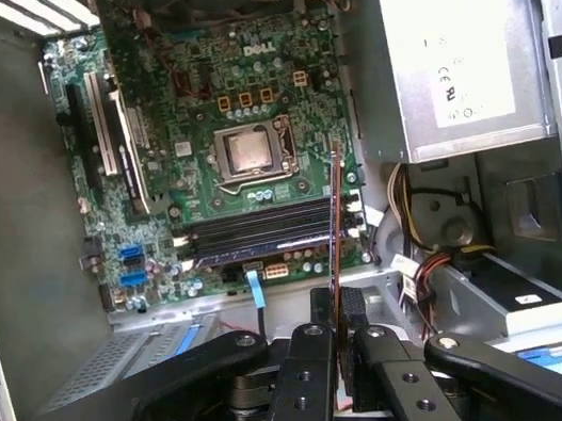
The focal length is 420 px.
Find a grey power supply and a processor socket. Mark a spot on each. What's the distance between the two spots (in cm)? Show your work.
Grey power supply: pixel (458, 47), depth ≈ 22.1 cm
Processor socket: pixel (250, 150), depth ≈ 36.1 cm
Difference in the image plane ≈ 13.3 cm
Depth difference = 36.1 − 22.1 = 14.0 cm
Total distance = √(difference in the image plane² + depth difference²) = √(13.3² + 14.0²) = 19.3 cm
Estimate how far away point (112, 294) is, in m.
0.38
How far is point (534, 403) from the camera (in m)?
0.09
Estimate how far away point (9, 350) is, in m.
0.26
